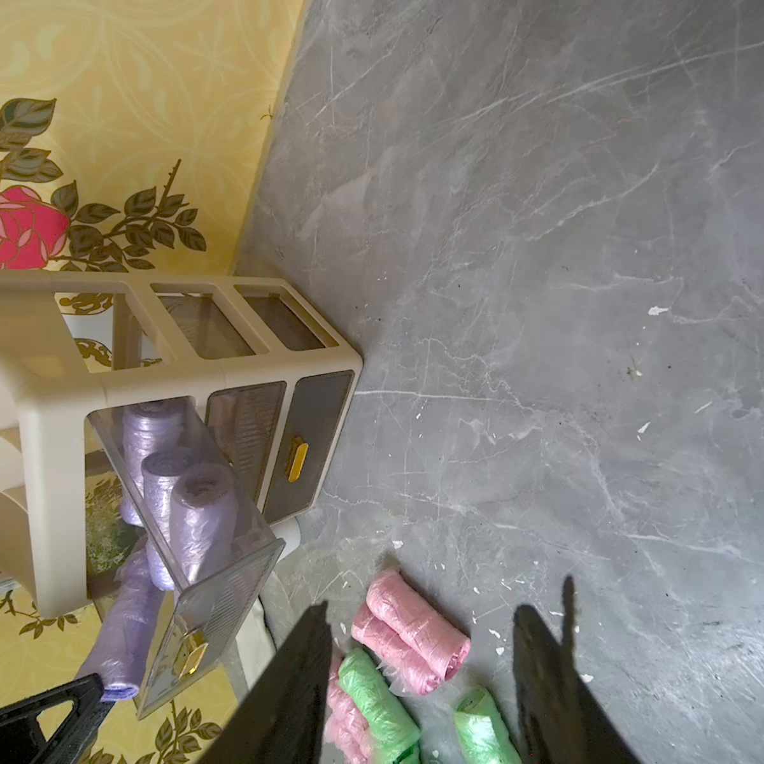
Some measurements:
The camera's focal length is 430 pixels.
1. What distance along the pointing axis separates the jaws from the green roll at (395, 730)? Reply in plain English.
The approach depth from the fingertips to the green roll at (395, 730) is about 17.8 centimeters.
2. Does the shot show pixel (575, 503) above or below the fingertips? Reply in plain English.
In the shot, pixel (575, 503) is above the fingertips.
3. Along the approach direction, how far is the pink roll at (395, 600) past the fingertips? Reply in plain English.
Looking down the gripper's axis, the fingertips are behind the pink roll at (395, 600) by 21.6 centimeters.
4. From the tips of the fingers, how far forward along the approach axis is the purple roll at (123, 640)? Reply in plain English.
The fingertips would draw level with the purple roll at (123, 640) after a forward move of 13.0 centimeters.
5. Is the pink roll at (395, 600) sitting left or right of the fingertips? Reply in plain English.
The side of the gripper that the pink roll at (395, 600) is on is the left.
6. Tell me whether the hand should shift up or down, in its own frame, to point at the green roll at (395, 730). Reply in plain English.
In gripper coordinates, pointing straight at the green roll at (395, 730) requires the gripper to move down.
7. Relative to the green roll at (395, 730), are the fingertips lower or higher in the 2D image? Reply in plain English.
In the 2D image, the fingertips appear higher than the green roll at (395, 730).
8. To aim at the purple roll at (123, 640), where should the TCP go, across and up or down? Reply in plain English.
To aim the arm at the purple roll at (123, 640), jog it 20.3 centimeters to the left and 19.6 centimeters down.
